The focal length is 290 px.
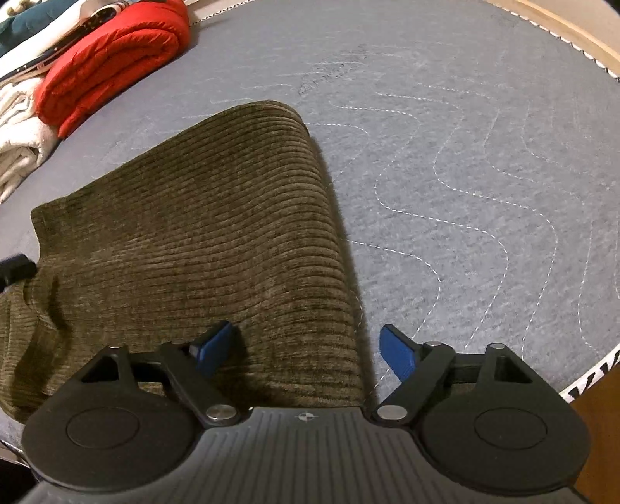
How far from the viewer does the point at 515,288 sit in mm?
163

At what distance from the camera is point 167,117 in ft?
1.414

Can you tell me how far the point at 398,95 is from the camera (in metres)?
0.291

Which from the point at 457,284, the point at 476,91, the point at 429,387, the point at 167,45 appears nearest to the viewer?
the point at 429,387

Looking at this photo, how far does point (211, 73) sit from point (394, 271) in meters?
0.556

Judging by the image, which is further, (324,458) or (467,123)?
(467,123)

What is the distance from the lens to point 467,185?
207 mm

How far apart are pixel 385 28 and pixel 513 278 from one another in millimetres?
529

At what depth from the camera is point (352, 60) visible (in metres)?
0.367

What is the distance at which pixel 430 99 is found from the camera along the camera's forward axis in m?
0.275

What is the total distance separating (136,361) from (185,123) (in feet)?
1.399

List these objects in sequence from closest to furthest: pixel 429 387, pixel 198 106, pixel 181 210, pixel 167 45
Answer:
1. pixel 429 387
2. pixel 181 210
3. pixel 198 106
4. pixel 167 45

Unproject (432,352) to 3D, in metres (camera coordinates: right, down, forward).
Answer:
(0.041, 0.031, 0.088)

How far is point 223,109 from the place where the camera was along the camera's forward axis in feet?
1.242

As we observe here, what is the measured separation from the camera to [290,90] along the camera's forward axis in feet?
1.171

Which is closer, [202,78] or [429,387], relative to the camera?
[429,387]

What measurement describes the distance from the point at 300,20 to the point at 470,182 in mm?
647

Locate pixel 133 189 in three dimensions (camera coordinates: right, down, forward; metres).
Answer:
(-0.162, -0.065, 0.223)

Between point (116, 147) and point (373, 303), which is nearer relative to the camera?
point (373, 303)

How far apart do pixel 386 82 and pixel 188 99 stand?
1.170ft

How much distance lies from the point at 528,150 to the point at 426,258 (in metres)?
0.174

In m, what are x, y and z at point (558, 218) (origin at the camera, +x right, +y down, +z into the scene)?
(0.204, -0.035, 0.172)

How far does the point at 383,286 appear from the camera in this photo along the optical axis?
0.187 metres
